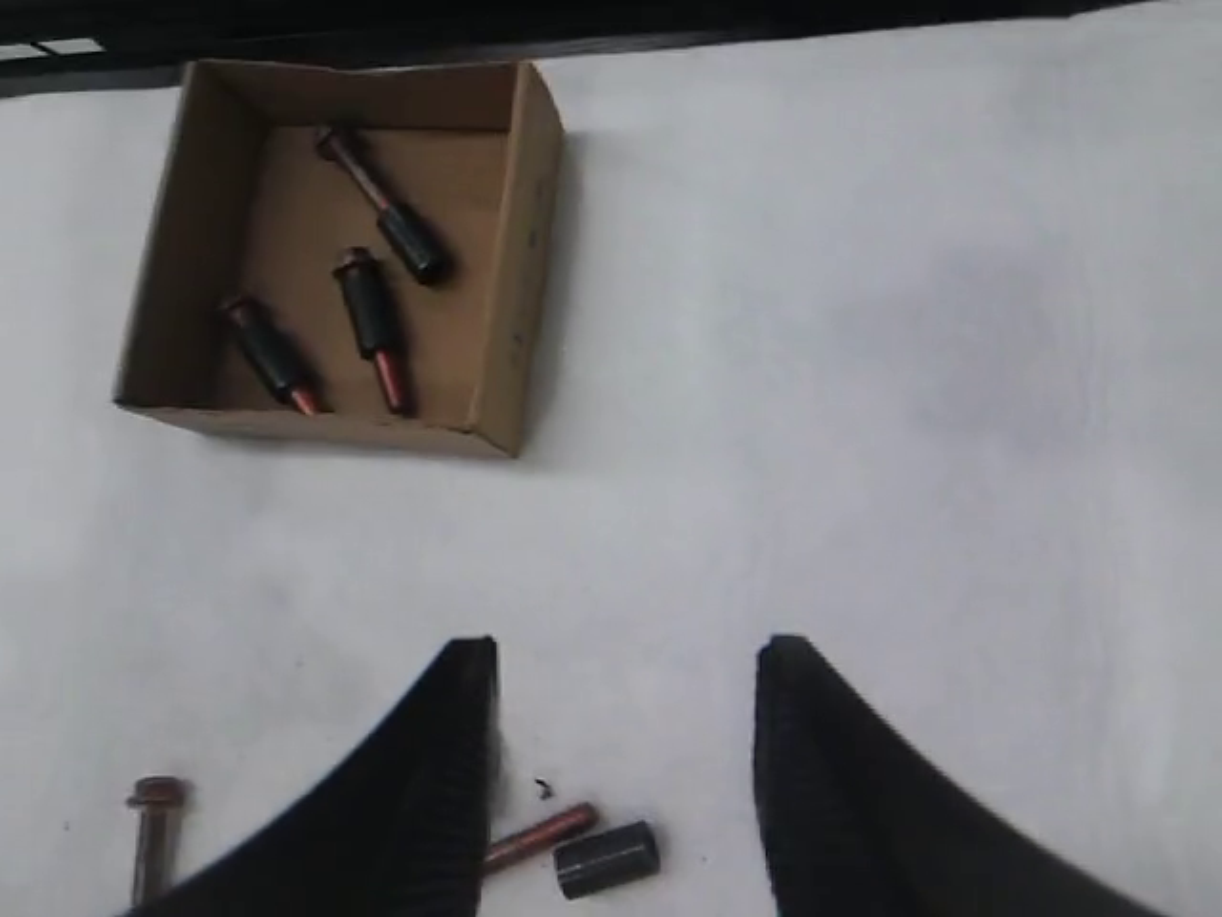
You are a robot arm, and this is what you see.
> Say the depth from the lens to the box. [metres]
0.354 m
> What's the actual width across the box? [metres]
0.156 m
